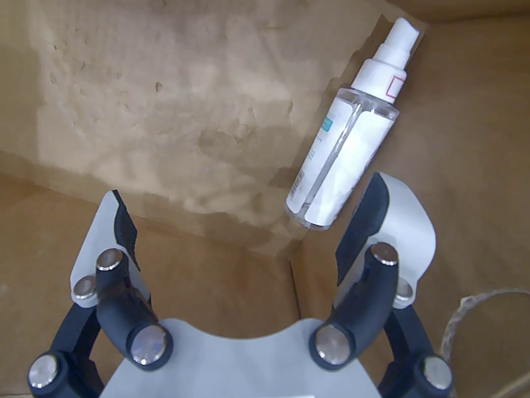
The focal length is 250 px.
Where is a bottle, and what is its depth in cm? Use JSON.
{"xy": [360, 115], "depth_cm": 14.6}
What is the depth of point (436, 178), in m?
0.12
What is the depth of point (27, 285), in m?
0.14
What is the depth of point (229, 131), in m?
0.19
